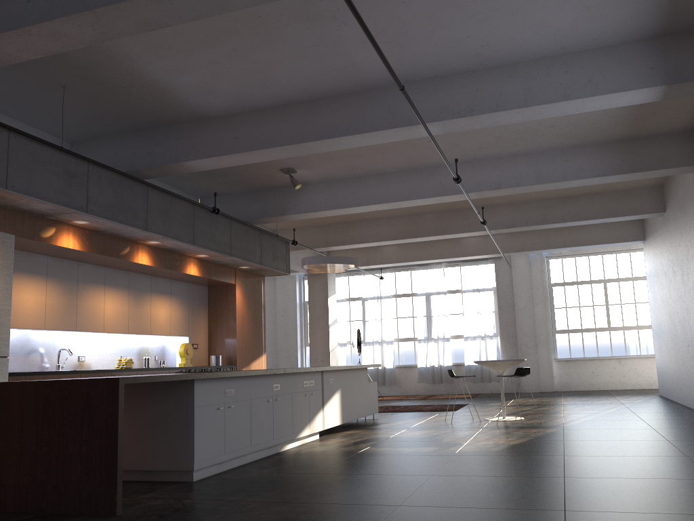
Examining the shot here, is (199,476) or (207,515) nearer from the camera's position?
(207,515)

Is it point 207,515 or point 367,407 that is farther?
point 367,407

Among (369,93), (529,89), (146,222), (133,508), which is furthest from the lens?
(146,222)

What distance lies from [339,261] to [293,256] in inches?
168

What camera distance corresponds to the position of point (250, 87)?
6.47 metres

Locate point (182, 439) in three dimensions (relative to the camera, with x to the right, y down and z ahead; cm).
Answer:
(-170, 149, 539)

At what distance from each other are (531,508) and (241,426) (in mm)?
3249

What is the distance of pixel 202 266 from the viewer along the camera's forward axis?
9.50m

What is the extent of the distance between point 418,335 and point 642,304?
6.20 m

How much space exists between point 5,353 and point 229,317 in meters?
4.57

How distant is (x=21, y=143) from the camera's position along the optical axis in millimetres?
5796

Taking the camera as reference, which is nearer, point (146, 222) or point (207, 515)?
point (207, 515)

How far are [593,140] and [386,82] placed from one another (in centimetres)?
360

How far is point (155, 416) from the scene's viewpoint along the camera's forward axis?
5500 mm

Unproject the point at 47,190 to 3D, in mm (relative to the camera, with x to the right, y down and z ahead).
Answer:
(-3279, -834, 6057)

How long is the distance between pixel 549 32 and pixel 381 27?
5.23 ft

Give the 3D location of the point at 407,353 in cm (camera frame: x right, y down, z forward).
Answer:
(105, 238, 1786)

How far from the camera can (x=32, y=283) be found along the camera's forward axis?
23.1 feet

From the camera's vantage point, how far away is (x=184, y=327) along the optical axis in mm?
9821

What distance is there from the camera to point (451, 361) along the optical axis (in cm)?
1717

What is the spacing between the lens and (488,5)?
16.8ft

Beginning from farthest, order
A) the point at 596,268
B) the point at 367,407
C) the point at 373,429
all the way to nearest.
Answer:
the point at 596,268 → the point at 367,407 → the point at 373,429

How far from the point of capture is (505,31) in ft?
18.2
